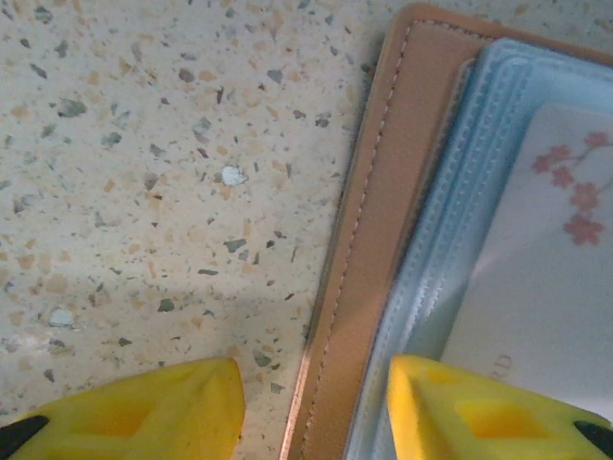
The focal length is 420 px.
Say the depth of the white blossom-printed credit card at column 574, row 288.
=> 8.9 cm.
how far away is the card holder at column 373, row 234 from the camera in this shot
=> 8.4 cm.
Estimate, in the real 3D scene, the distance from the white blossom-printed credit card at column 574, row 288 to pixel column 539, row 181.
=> 2.6 cm.
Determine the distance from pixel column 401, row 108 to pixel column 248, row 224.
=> 3.7 cm.
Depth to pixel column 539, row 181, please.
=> 8.2 cm.
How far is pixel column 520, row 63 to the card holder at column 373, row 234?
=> 4.2 cm.
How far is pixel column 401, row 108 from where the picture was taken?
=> 8.0 cm.
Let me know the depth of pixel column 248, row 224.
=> 8.4 cm.
